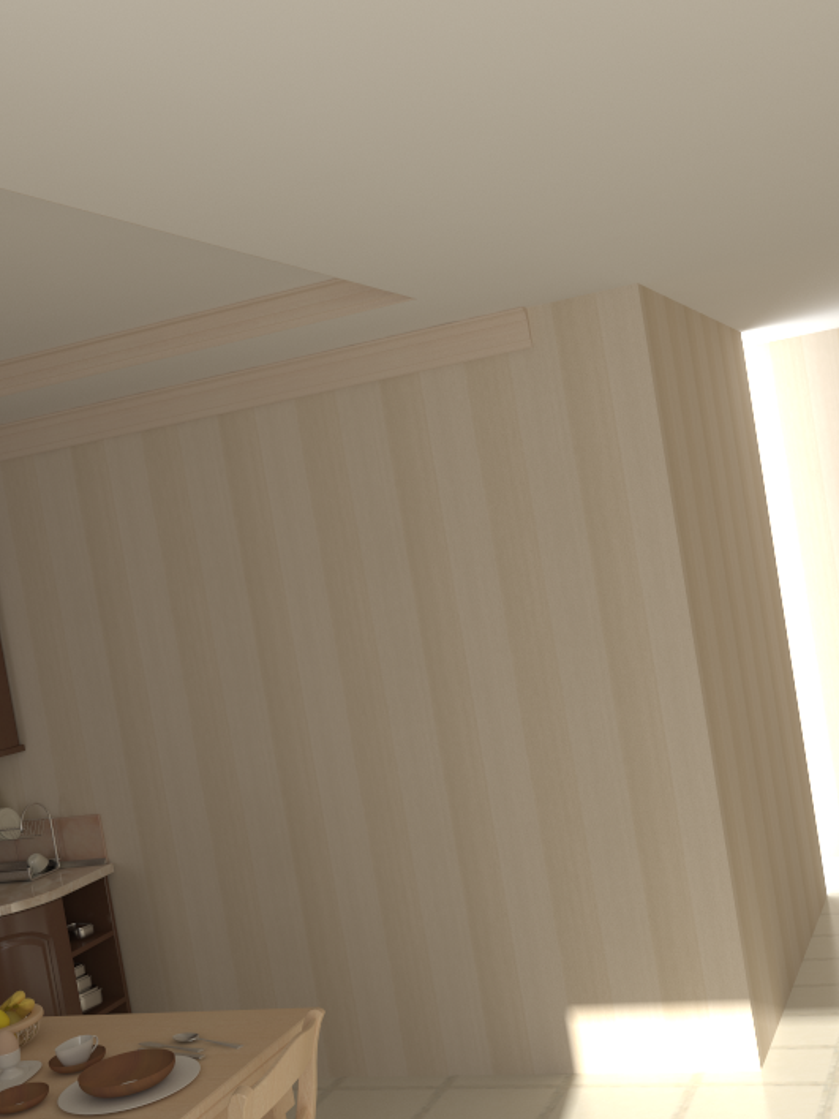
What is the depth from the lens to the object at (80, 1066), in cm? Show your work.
Edge pixels: (48, 1066), (106, 1051)
Real span across the line of sight ≈ 13.4 cm
Span in pixels = √((106 - 48)² + (1066 - 1051)²) = 60 px
Focal length ≈ 1400 px
Depth = focal length · real span / span in pixels = 1400 · 13.4 / 60 = 312.7 cm
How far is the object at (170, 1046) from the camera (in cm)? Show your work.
Edge pixels: (139, 1043), (202, 1049)
Real span across the line of sight ≈ 14.5 cm
Span in pixels = √((202 - 139)² + (1049 - 1043)²) = 63 px
Depth = focal length · real span / span in pixels = 1400 · 14.5 / 63 = 322.2 cm
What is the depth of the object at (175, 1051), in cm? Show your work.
Edge pixels: (138, 1047), (204, 1055)
Real span across the line of sight ≈ 14.7 cm
Span in pixels = √((204 - 138)² + (1055 - 1047)²) = 66 px
Depth = focal length · real span / span in pixels = 1400 · 14.7 / 66 = 311.8 cm
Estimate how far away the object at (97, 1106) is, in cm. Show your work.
Edge pixels: (58, 1105), (200, 1070)
Real span across the line of sight ≈ 31.1 cm
Span in pixels = √((200 - 58)² + (1105 - 1070)²) = 146 px
Depth = focal length · real span / span in pixels = 1400 · 31.1 / 146 = 298.2 cm
